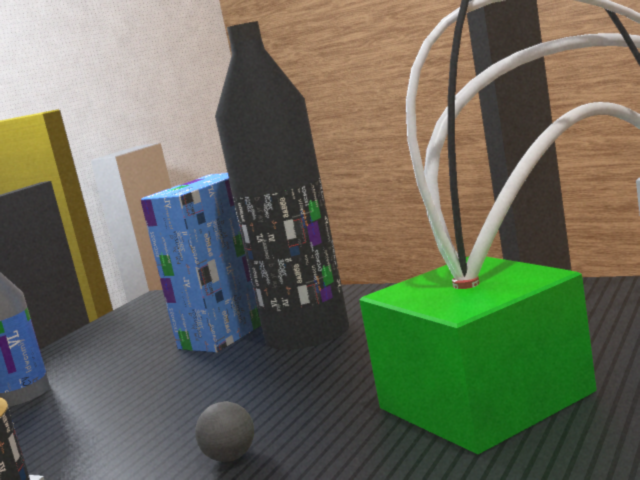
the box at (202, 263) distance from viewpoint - 0.819 m
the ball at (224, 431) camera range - 0.579 m
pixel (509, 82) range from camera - 1.678 m
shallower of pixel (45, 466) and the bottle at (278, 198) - Pixel (45, 466)
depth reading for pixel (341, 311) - 0.816 m
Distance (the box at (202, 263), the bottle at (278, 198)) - 0.114 m
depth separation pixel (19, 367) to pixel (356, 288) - 0.159 m
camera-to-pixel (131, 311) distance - 1.049 m
